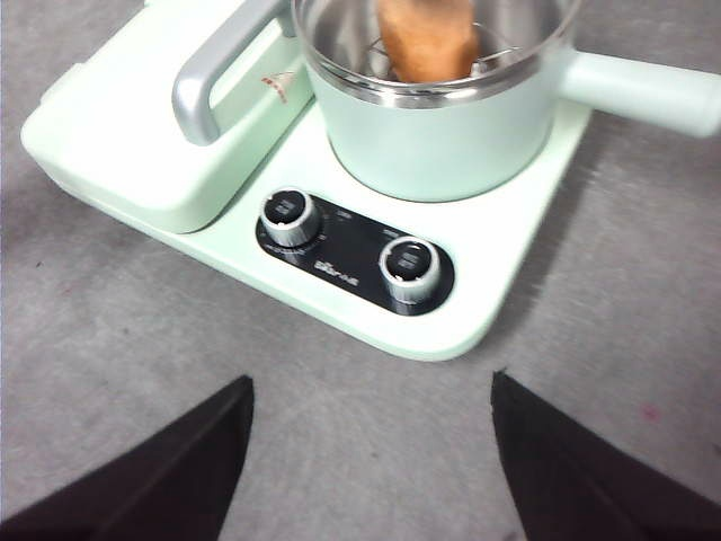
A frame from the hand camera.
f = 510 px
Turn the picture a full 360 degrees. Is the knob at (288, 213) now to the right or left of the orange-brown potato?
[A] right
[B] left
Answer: [B] left
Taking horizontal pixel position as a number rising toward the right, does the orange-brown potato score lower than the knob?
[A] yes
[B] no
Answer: [B] no
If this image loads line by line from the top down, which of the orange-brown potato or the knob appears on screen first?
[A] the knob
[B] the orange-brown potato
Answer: [B] the orange-brown potato
